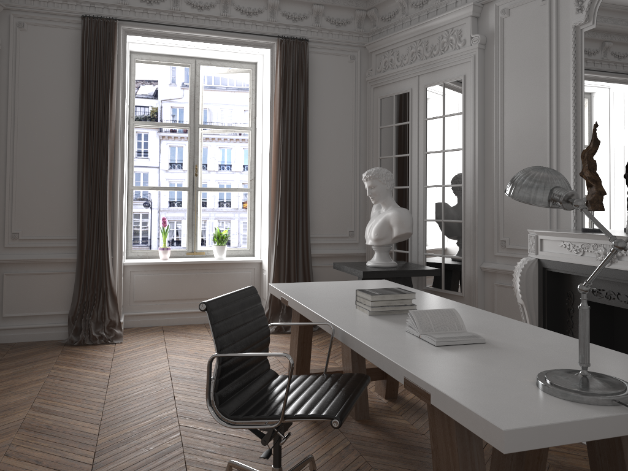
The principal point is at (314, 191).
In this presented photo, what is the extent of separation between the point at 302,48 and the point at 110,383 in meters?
3.80

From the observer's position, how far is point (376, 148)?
601 centimetres

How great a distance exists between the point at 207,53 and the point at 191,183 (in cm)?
149

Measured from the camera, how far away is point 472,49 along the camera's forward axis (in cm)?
488

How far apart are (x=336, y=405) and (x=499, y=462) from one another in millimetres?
625

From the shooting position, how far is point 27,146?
16.9 feet

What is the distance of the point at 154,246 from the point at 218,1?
15.0ft

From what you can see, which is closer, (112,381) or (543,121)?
(112,381)

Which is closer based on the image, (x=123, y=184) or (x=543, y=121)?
(x=543, y=121)

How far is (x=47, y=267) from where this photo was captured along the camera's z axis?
519cm

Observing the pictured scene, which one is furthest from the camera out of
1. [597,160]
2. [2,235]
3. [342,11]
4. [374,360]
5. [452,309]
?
[342,11]

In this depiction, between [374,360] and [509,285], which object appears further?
[509,285]

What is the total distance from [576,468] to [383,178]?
279 cm

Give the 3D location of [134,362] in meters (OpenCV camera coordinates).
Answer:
(-1.48, 1.41, 4.45)

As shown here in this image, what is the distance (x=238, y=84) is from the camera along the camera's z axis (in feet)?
30.6

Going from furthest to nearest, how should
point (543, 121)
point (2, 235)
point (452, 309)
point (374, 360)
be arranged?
point (2, 235)
point (543, 121)
point (452, 309)
point (374, 360)

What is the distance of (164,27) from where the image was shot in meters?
5.52

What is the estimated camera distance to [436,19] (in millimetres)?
5209

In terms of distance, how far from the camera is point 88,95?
17.3ft

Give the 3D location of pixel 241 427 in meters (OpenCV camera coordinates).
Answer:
(-0.27, 0.87, 1.99)

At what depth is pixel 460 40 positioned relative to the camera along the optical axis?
5020 mm

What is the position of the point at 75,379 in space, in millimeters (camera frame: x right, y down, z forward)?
(-1769, 1391, 4014)

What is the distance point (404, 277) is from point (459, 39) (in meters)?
2.27
